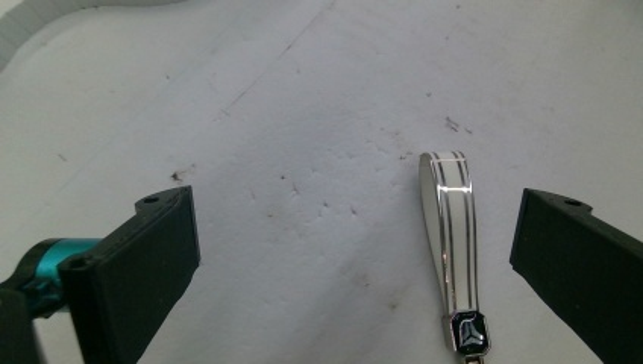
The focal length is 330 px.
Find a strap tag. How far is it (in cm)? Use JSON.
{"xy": [451, 234], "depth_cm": 14.2}
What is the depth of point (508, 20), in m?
0.204
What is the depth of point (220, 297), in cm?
14.4
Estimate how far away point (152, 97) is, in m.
0.172
